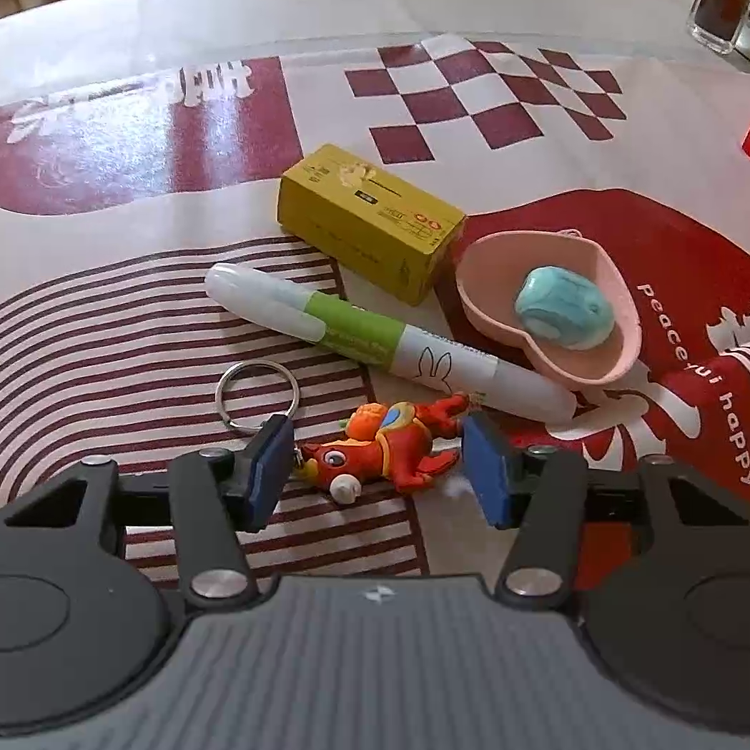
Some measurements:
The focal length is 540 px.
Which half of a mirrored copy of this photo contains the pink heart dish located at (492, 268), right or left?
left

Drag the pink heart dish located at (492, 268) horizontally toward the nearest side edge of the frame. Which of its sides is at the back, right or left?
left

